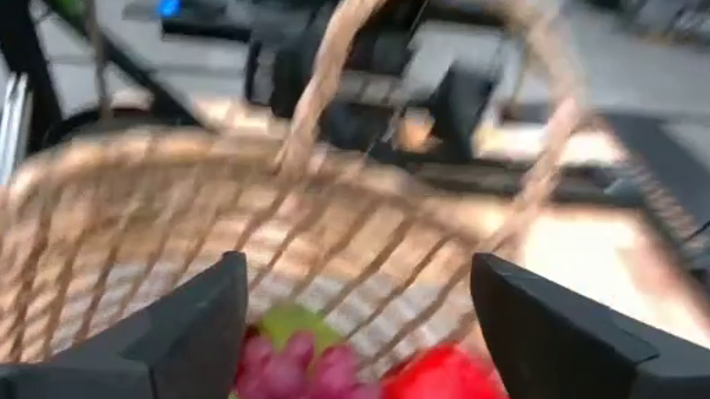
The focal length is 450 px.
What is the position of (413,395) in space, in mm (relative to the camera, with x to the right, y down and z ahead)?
(28, 95, 221)

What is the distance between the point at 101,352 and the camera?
0.059m

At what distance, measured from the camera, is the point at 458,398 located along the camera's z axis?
22.2cm

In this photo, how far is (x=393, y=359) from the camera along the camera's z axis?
26.3 centimetres

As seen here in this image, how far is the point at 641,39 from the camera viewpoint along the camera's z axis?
3755 millimetres

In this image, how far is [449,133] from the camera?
0.308 metres

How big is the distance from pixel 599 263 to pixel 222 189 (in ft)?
1.437

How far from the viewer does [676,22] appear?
3780mm

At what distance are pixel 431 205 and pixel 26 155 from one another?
468 mm

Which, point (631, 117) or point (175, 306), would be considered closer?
point (175, 306)

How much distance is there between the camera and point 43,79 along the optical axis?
46.3cm

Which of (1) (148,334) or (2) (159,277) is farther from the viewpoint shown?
(2) (159,277)

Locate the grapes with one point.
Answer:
(299, 373)

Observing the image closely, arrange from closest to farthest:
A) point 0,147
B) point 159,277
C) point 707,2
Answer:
point 159,277 < point 0,147 < point 707,2

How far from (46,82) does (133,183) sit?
0.385m

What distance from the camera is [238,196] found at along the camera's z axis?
222 millimetres

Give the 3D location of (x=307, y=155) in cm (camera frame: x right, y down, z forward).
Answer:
(-2.3, -2.1, 22.0)

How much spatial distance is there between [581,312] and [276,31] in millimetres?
260
